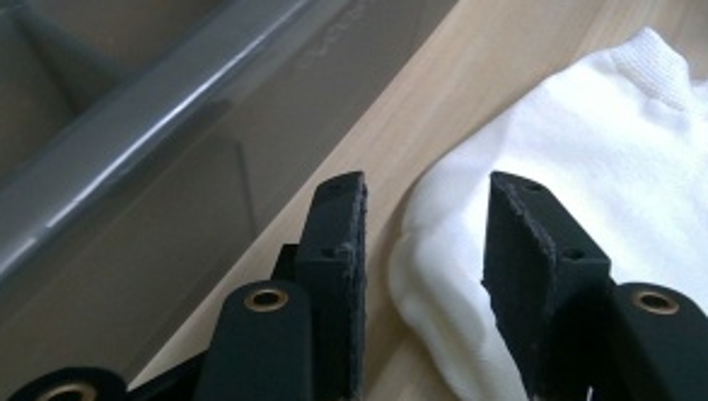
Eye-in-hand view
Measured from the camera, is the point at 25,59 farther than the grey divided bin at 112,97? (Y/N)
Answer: Y.
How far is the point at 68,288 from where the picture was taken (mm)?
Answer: The camera is 74 millimeters from the point at 68,288.
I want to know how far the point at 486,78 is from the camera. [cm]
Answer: I'd estimate 17.4 centimeters.
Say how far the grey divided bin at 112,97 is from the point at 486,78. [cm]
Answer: Around 13.7 centimeters, point to point.
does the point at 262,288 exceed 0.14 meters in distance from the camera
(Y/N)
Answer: N.
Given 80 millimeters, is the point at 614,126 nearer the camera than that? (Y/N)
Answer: N.
